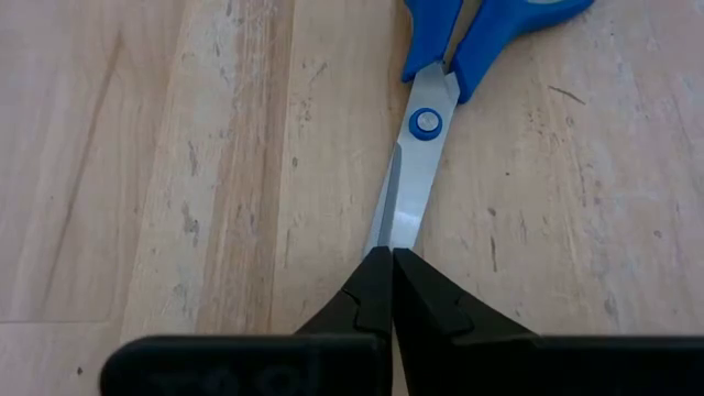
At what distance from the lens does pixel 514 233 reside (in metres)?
0.11

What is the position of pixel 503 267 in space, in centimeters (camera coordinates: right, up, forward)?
(4.6, -2.1, 11.1)

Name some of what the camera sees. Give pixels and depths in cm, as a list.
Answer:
- blades (406, 198): 11.1 cm

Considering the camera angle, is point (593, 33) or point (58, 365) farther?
point (593, 33)

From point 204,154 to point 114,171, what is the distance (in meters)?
0.03

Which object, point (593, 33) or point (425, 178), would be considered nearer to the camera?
point (425, 178)

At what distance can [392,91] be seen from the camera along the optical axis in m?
0.13

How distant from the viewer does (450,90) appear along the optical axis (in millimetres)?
118

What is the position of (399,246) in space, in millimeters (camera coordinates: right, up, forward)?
(13, -14, 108)

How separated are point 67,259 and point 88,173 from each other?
0.03 meters

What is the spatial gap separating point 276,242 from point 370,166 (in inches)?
1.57

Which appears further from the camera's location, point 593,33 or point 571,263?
point 593,33

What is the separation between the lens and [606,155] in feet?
0.40

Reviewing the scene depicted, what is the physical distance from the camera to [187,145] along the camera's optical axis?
0.406ft

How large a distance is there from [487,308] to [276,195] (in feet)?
0.25

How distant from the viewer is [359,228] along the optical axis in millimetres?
116

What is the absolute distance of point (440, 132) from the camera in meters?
0.12

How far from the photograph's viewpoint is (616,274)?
11.1 cm
